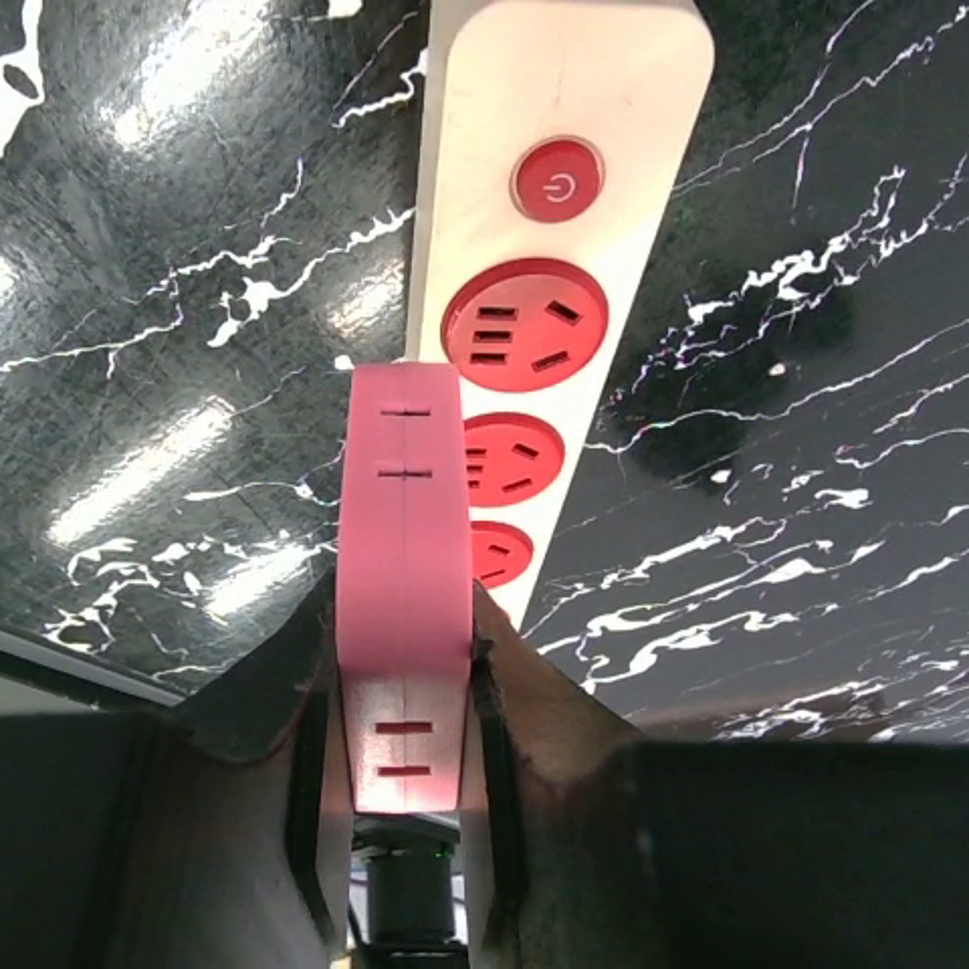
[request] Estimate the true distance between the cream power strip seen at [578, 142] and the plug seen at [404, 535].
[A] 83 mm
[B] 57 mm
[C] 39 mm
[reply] A
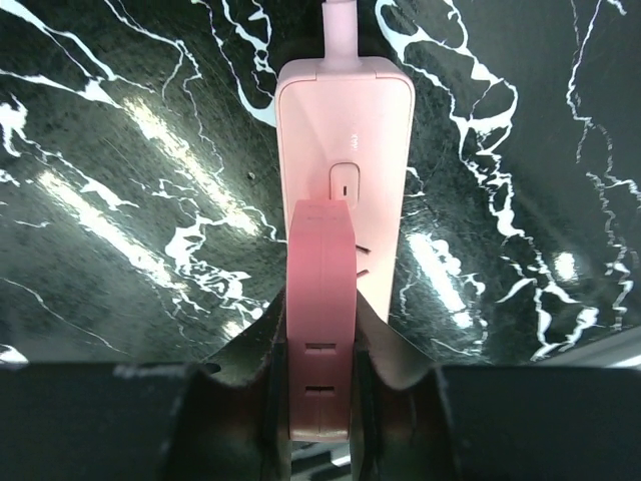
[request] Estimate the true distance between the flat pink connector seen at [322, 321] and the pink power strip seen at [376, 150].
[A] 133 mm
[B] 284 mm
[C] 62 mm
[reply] C
